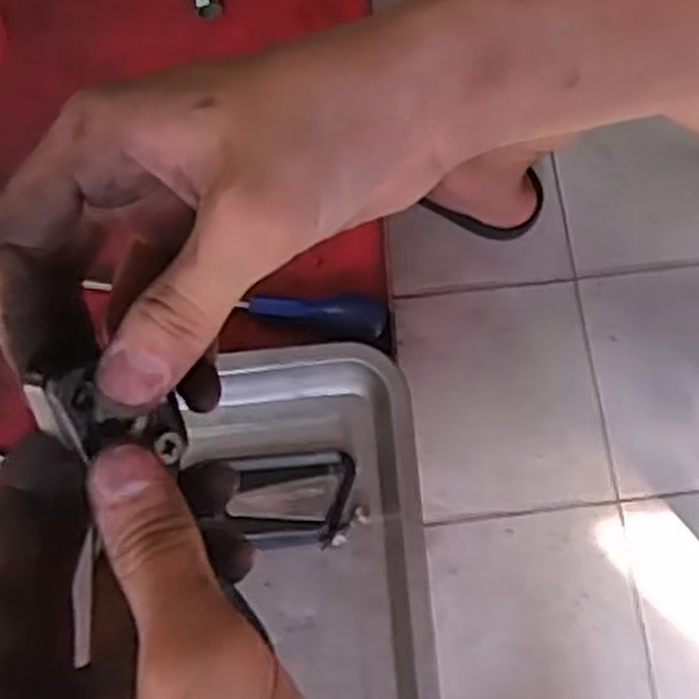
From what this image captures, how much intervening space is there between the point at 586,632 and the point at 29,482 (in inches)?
24.76

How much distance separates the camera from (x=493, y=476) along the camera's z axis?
0.784 meters

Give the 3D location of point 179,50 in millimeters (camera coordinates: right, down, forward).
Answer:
(-131, -232, 662)

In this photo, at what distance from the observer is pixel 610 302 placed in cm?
81.6

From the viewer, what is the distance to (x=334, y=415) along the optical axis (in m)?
0.619

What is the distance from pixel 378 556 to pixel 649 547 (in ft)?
0.972

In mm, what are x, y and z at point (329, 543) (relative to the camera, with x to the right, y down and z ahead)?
(-11, 121, 599)

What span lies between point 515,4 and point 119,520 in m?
0.161

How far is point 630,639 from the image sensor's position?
75.8 centimetres

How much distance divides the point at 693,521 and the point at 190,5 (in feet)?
1.979

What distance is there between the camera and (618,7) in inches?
9.27

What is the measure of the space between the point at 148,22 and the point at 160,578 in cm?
57.7

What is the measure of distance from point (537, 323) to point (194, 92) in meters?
0.642

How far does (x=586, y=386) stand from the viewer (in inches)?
31.56

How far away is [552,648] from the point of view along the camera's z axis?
0.757m

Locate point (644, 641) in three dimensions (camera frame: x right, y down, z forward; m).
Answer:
(0.244, 0.234, 0.757)

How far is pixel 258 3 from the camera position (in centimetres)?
67.5

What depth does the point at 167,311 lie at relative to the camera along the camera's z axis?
0.689 feet
